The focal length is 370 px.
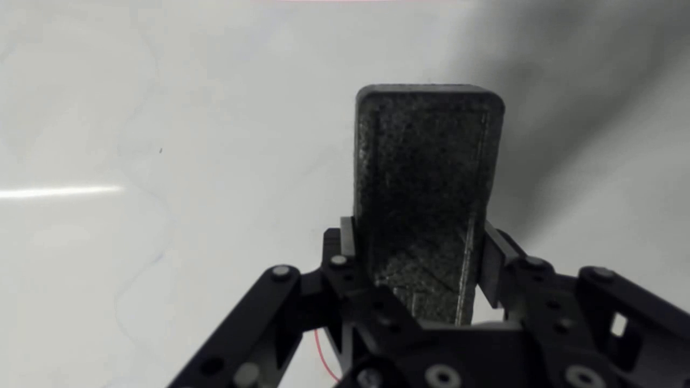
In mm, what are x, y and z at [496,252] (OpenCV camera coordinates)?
(59, 22, 140)

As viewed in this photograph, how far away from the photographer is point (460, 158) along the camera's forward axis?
13.6 cm

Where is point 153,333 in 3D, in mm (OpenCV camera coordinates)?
(-142, 107, 282)

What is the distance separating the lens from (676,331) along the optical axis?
0.094 metres

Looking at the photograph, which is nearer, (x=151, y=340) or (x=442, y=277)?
(x=442, y=277)

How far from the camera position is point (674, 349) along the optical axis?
0.094m

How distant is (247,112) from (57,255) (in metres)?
0.189

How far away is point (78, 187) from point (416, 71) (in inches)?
10.18

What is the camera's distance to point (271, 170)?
0.252m

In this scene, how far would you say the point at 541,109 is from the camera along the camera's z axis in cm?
22.9

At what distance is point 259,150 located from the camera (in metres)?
0.251

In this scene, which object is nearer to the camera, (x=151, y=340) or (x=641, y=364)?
(x=641, y=364)

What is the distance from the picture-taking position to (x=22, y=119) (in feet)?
0.912

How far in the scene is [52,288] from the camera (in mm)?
288

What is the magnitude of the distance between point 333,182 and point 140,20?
177 mm

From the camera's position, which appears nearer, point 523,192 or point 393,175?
point 393,175

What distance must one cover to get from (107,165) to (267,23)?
15.6 cm

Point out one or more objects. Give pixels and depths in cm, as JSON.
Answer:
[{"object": "black block", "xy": [425, 161], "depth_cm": 13.7}]
